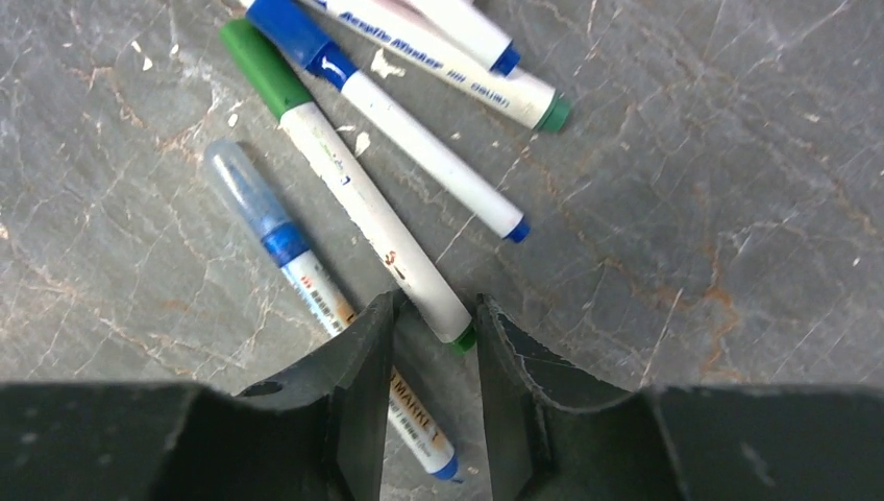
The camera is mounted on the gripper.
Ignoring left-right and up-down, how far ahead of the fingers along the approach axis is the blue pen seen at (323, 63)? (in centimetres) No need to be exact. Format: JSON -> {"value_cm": 4}
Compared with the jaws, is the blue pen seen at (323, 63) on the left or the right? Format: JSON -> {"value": "left"}
